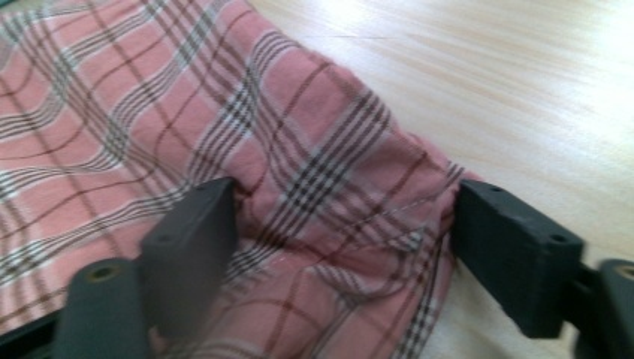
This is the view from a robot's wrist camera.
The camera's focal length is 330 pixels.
Prompt: how much behind point (x=281, y=229) is point (x=616, y=24)
Tell me briefly.
Response: Around 6.6 centimeters deeper.

Prompt: how much behind point (x=554, y=174) is point (x=151, y=50)
Tell me briefly.
Response: Around 4.8 centimeters deeper.

Prompt: how much behind point (x=525, y=283) is point (x=435, y=117)
Tell me briefly.
Response: Around 6.8 centimeters deeper.

Prompt: Looking at this photo, what's the depth of point (x=625, y=114)? Tell me briefly.
Response: Around 12.9 centimeters.

Prompt: distance from point (x=616, y=24) to point (x=554, y=174)? Tell me briefly.
Response: Roughly 10.3 centimeters in a straight line.

